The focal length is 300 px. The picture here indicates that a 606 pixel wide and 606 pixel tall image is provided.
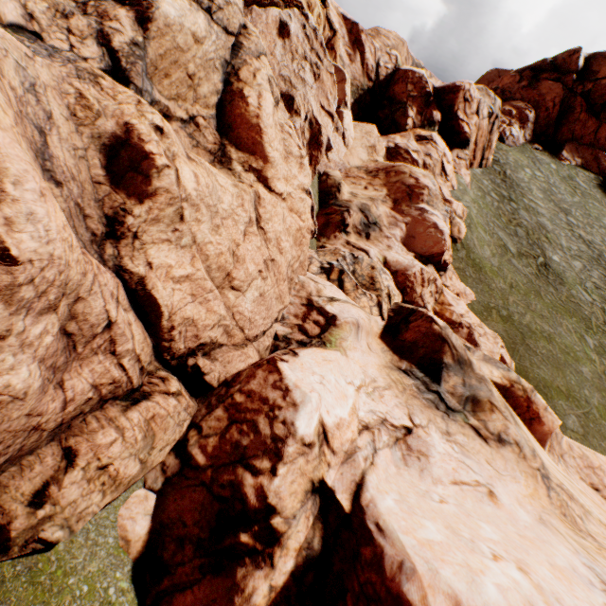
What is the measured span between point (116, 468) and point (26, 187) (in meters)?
4.27

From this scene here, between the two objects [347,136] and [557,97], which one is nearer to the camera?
[347,136]

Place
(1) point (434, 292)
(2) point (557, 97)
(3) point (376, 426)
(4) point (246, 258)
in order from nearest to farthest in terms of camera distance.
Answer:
(3) point (376, 426)
(4) point (246, 258)
(1) point (434, 292)
(2) point (557, 97)

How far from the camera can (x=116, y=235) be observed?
207 inches

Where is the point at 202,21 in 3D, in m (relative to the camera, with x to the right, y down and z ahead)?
(-2.13, -5.94, 6.39)

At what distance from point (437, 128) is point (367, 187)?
14234 mm

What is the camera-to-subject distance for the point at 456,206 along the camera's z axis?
782 inches

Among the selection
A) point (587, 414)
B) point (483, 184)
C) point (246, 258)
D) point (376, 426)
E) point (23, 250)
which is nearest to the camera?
point (23, 250)

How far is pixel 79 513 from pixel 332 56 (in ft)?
84.0

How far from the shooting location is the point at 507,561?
14.6 ft

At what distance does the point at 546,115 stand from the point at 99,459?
50.9 m

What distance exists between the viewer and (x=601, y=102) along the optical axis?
36.4 m

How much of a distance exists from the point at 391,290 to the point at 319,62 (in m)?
9.81

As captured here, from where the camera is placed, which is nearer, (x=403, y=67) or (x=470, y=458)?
(x=470, y=458)

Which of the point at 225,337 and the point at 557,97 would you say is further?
the point at 557,97

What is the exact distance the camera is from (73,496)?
4461 mm

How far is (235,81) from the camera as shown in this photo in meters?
7.52

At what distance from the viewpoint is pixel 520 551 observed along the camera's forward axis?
4883 millimetres

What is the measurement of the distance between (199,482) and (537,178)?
39689mm

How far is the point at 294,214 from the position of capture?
9109 mm

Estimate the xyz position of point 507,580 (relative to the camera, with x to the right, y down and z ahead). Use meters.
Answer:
(2.68, 3.65, 3.98)

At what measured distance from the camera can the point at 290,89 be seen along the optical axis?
11.5 metres

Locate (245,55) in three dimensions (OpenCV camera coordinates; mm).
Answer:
(-1469, -6349, 7770)
